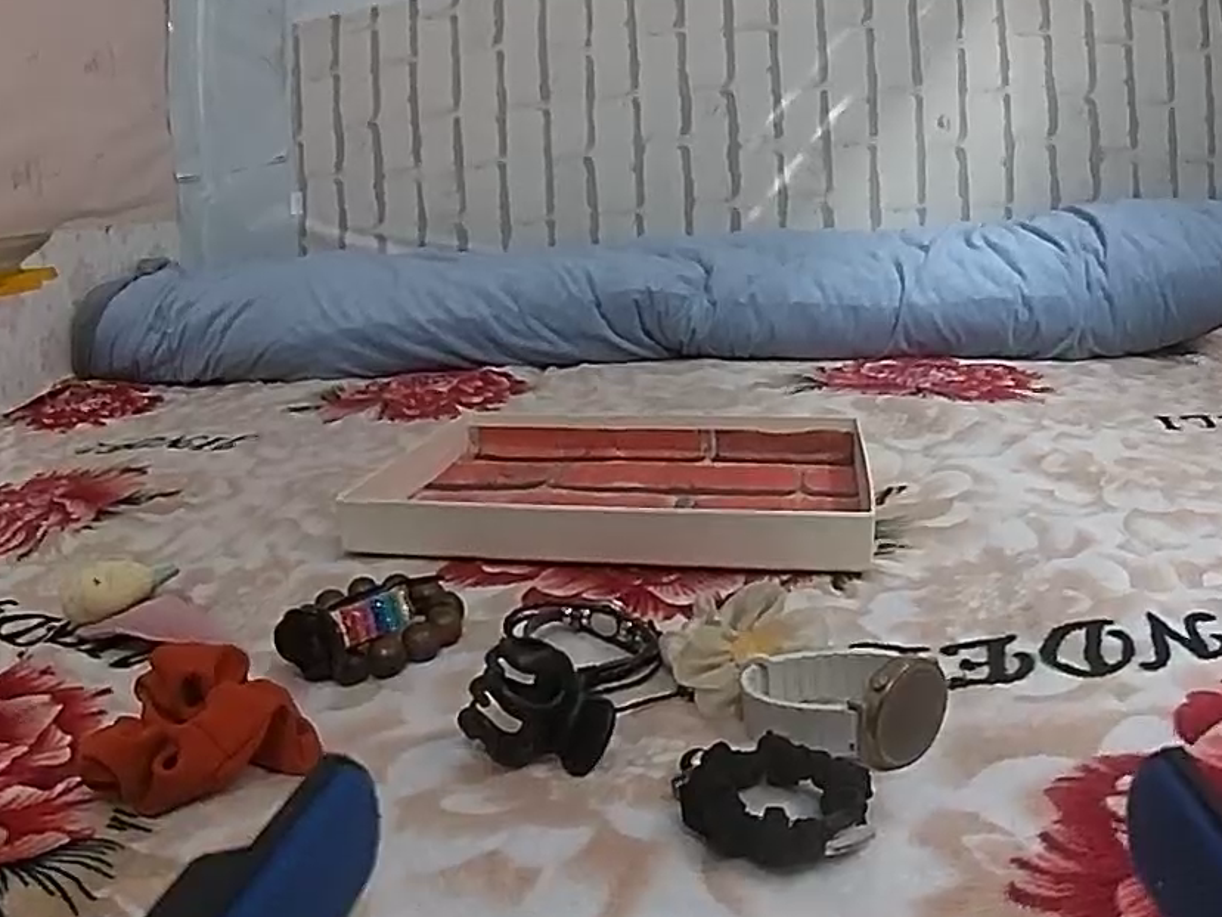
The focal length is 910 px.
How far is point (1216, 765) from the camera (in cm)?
28.3
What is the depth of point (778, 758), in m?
0.300
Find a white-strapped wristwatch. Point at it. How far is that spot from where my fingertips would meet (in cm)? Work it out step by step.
Where the fingertips would meet: pixel (756, 738), depth ≈ 12.9 cm
White-strapped wristwatch: pixel (872, 708), depth ≈ 31.9 cm
Ahead = object depth - fingertip depth = 31.9 - 12.9 = 19.0 cm
Right of the fingertips ≈ 4.3 cm
Down from the fingertips ≈ 4.2 cm
Total distance = √(ahead² + right² + down²) = √(19.0² + 4.3² + 4.2²) = 19.9 cm
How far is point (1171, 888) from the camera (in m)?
0.095
